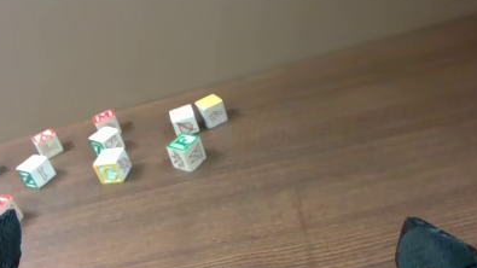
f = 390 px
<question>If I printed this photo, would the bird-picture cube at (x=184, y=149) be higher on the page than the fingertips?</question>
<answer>Yes.</answer>
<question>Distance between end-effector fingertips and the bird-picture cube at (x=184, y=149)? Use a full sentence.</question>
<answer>The gap from the gripper tips to the bird-picture cube at (x=184, y=149) is around 0.343 m.</answer>
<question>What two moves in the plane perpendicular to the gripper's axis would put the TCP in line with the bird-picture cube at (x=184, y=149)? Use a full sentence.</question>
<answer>The in-plane displacement from the gripper axis to the bird-picture cube at (x=184, y=149) amounts to 0.029 m to the left and 0.167 m down.</answer>
